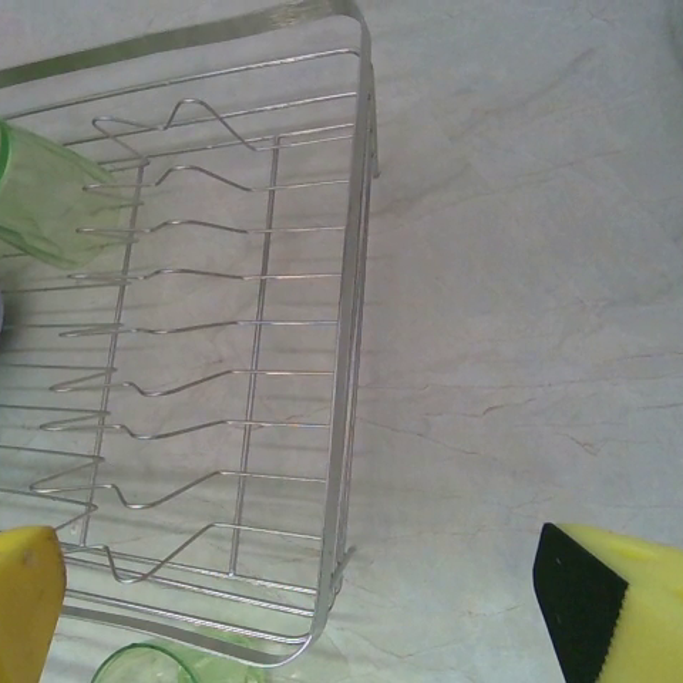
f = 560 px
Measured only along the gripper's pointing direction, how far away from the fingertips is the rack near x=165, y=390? Measured along the approach axis, the fingertips are short of the rack by 26.7 centimeters.
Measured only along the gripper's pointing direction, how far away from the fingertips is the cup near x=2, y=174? Measured along the approach axis, the fingertips are short of the cup near x=2, y=174 by 27.3 centimeters.
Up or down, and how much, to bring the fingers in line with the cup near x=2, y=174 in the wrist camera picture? To bring the jaws onto the cup near x=2, y=174 vertically in the wrist view, the gripper should travel 1.7 centimeters up.
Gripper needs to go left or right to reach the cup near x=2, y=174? From the hand's current position, the cup near x=2, y=174 is to the left.
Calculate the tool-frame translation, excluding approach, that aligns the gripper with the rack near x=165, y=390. The sideways and vertical offset from the gripper's axis to the rack near x=165, y=390 is 9.0 centimeters left and 12.9 centimeters down.
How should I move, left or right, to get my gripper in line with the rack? To center on the rack, the arm must translate left.
